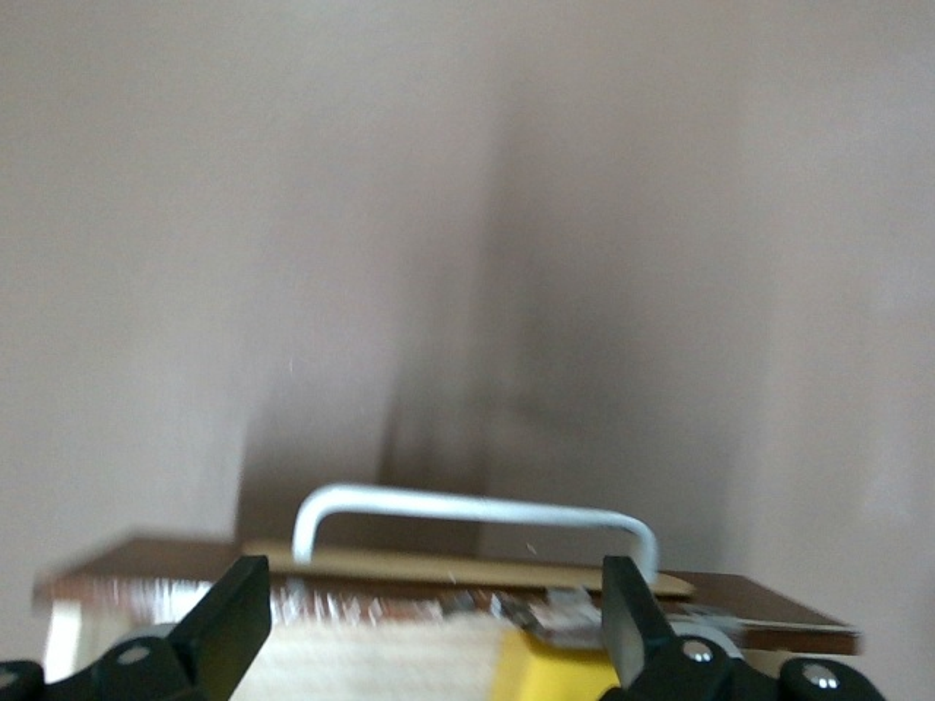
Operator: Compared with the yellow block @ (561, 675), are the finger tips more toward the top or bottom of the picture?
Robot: top
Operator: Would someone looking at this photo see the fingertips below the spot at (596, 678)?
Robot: nope
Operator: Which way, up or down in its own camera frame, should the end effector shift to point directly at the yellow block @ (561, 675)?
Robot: down
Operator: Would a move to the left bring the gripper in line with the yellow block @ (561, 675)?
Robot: nope
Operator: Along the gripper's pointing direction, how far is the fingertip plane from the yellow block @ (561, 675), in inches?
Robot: 2.7 inches
